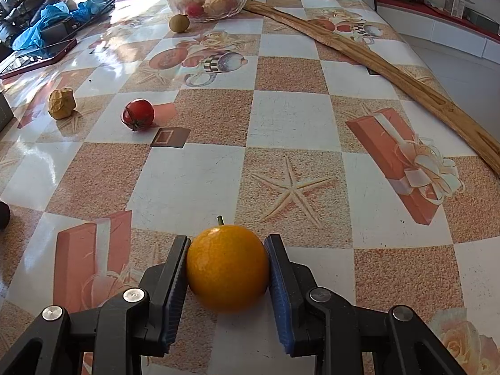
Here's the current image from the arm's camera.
In camera coordinates, the orange has a depth of 9 centimetres.
Straight-line distance, the long wooden stick near x=381, y=63 to the orange near x=227, y=267: 23 centimetres.
To fit around the orange, the fingers should spread 3 centimetres.
